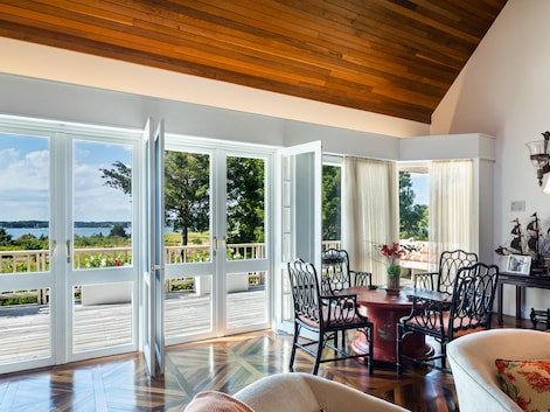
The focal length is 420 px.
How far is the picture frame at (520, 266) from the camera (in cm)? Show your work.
Endpoints: (505, 264), (531, 264)
Real span ≈ 31.5 cm
Span in the image = 531 - 505 = 26 px
Distance from the camera = focal length · real span / span in the image = 420 · 31.5 / 26 = 508.8 cm
